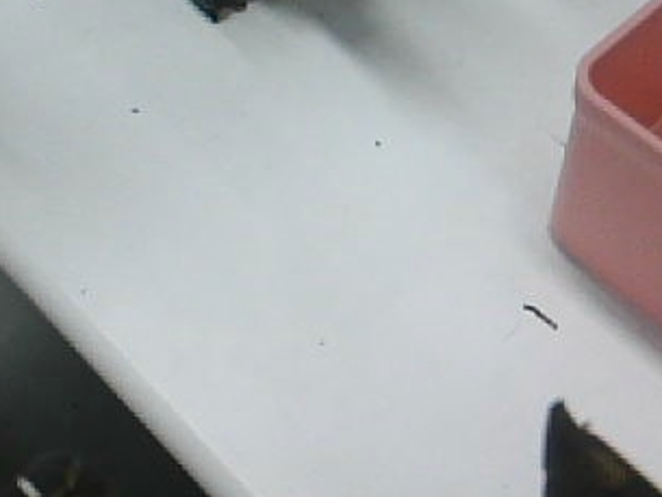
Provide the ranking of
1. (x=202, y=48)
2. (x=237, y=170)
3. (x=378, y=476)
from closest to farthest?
(x=378, y=476), (x=237, y=170), (x=202, y=48)

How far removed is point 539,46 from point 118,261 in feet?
0.704

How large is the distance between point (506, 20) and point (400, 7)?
0.162ft

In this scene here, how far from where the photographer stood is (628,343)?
42.0 cm

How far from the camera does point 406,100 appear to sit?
18.62 inches

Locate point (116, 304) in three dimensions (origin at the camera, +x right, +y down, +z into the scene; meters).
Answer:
(-0.085, 0.022, 0.419)

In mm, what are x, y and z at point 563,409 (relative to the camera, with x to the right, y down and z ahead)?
(87, 60, 407)

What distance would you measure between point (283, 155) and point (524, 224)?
0.346 ft

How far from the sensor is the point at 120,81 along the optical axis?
471 millimetres

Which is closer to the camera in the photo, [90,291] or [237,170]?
[90,291]

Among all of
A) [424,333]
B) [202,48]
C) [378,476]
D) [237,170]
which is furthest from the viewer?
[202,48]

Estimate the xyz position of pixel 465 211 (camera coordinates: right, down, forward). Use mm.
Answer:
(56, -15, 447)

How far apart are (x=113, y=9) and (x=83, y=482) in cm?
41.5

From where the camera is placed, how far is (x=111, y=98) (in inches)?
18.37

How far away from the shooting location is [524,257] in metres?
0.437

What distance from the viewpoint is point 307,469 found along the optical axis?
39.1 cm

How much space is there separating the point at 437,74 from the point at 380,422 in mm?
166

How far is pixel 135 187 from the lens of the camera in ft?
1.461

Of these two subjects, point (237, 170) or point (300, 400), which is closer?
point (300, 400)

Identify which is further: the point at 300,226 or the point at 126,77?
the point at 126,77

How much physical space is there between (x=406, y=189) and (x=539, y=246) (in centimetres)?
5.9

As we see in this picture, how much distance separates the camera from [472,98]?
18.70 inches

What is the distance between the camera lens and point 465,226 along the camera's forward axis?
44.3cm
